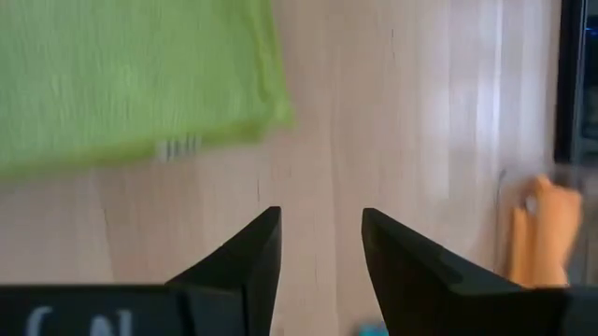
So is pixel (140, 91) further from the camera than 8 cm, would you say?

yep

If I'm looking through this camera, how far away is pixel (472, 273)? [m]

about 0.06 m

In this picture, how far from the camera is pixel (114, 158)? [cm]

about 15 cm

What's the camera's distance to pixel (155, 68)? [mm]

about 157 mm

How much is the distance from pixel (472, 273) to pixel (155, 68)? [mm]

about 164 mm

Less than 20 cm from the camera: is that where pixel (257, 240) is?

yep

